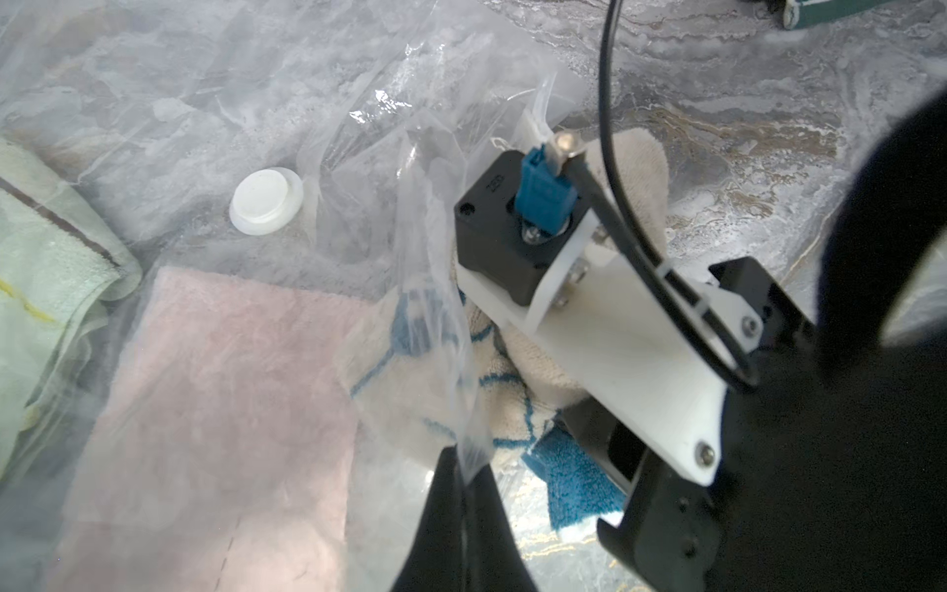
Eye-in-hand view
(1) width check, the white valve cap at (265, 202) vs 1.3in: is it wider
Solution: Yes.
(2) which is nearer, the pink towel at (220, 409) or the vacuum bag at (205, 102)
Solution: The pink towel.
